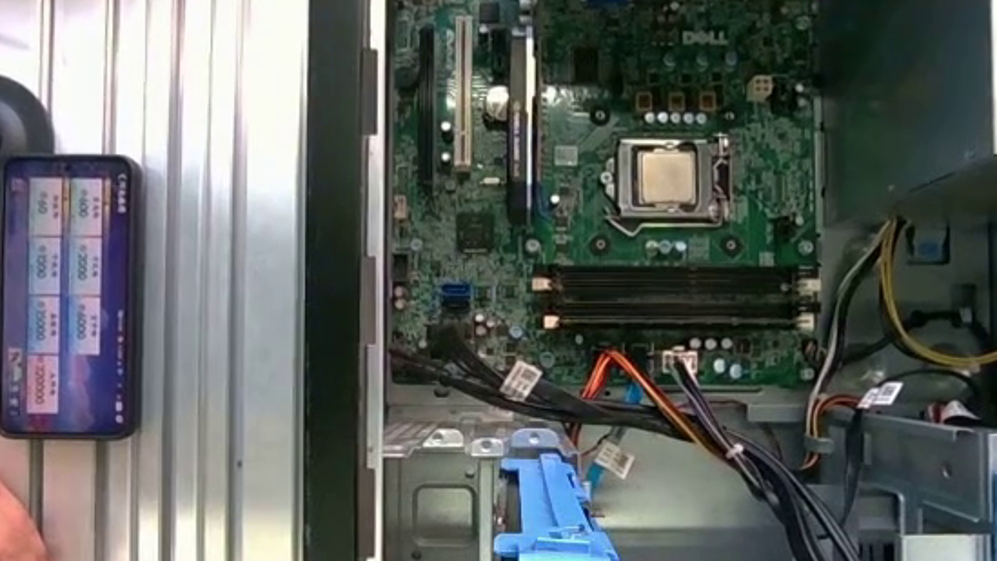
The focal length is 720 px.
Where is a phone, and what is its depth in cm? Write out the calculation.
Position in the image: (71, 298)
Edge pixels: (67, 155), (67, 438)
Size in the image = 438 - 155 = 283 px
True size ≈ 16.6 cm
Depth = focal length * true size / size in the image = 720 * 16.6 / 283 = 42.2 cm
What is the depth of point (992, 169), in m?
0.289
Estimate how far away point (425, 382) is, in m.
0.406
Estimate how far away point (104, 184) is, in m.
0.416
